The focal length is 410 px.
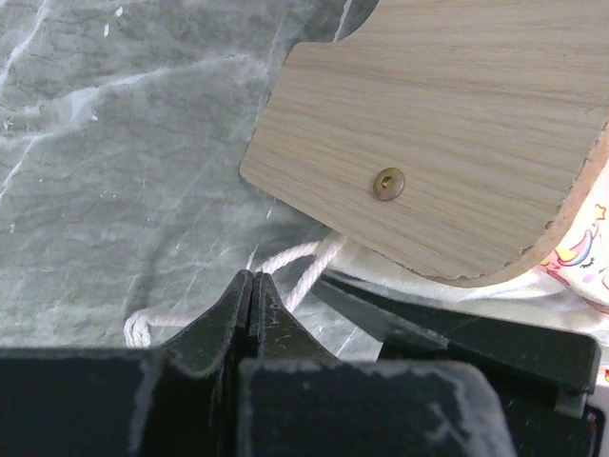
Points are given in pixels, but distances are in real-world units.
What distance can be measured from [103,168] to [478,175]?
0.151m

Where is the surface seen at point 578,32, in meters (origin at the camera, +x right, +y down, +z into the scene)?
(0.073, -0.053, 0.116)

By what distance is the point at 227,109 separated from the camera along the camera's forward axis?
204mm

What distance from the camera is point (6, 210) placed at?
16.0 centimetres

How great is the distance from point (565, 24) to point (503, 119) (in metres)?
0.029

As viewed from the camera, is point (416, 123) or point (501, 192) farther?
point (416, 123)

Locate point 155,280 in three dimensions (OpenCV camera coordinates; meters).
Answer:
(-0.079, 0.028, 0.213)

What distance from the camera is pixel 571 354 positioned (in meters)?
0.170

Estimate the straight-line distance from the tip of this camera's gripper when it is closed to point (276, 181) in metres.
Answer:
0.060

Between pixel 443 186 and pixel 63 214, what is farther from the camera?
pixel 63 214

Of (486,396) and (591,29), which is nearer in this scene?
(486,396)

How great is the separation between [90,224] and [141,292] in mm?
47

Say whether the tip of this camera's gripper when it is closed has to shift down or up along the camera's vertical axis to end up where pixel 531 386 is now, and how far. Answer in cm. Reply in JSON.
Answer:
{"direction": "down", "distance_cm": 4.8}

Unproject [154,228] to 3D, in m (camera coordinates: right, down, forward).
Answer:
(-0.076, 0.000, 0.202)

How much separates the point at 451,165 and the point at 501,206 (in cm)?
2.1

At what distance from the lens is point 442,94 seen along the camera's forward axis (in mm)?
140

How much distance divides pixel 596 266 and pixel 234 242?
165 millimetres

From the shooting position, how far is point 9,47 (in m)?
0.143

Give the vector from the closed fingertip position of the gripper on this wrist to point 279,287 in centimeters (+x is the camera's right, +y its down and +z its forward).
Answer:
(0.1, 2.0, 12.0)

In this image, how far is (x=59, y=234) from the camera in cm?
17.6

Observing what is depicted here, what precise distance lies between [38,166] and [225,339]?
132 mm

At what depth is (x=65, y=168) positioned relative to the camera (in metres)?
0.168

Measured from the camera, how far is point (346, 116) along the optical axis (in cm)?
17.0

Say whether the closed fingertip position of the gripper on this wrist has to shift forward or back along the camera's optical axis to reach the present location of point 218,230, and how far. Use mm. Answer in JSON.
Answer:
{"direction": "forward", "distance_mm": 77}

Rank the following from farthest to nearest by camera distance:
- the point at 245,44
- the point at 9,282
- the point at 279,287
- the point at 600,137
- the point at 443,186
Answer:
the point at 279,287 > the point at 245,44 > the point at 9,282 > the point at 443,186 > the point at 600,137

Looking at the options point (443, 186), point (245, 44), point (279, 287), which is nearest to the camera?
point (443, 186)

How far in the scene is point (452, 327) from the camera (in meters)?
0.181
